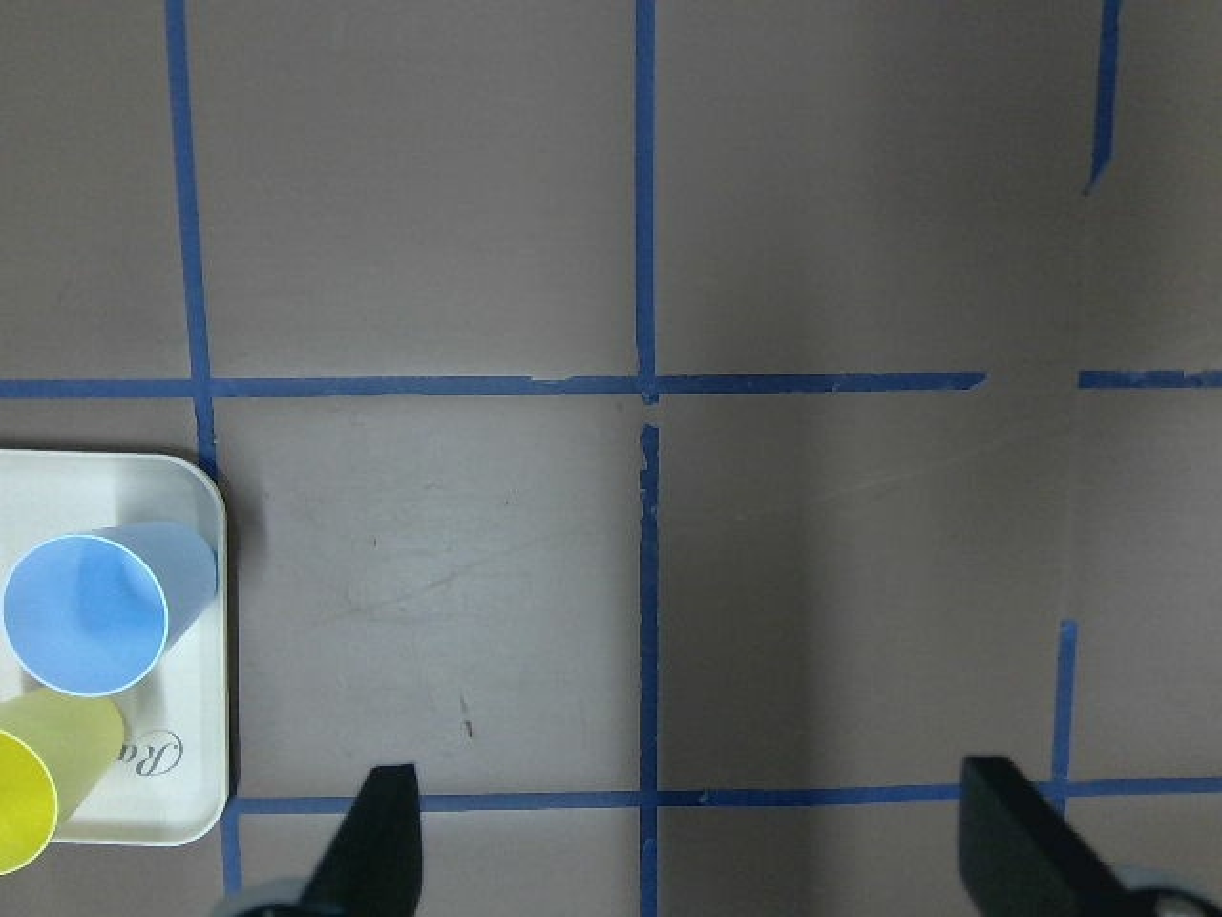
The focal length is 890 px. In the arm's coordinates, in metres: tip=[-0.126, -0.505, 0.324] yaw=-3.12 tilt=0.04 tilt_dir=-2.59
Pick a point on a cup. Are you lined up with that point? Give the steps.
Cup: pixel (100, 600)
Where the gripper would land: (624, 509)
Error right in the image ≈ -0.277 m
Error up in the image ≈ -0.039 m
Image right, in the arm's axes = (cos(yaw), sin(yaw)) = (cos(-3.12), sin(-3.12)) = (-1.000, -0.022)
Image up, in the arm's axes = (-sin(yaw), cos(yaw)) = (0.022, -1.000)
Move = error right × image right + error up × image up = -0.277 × (-1.000, -0.022) + (-0.039) × (0.022, -1.000) = (0.276, 0.045) m
Goal = tip + move = (-0.126, -0.505) + (0.276, 0.045) = (0.150, -0.460) m
Distance to move = √(0.276² + 0.045²) = 0.280 m
Lined up (within 0.02 m)? 0.280 ≥ 0.02, so no
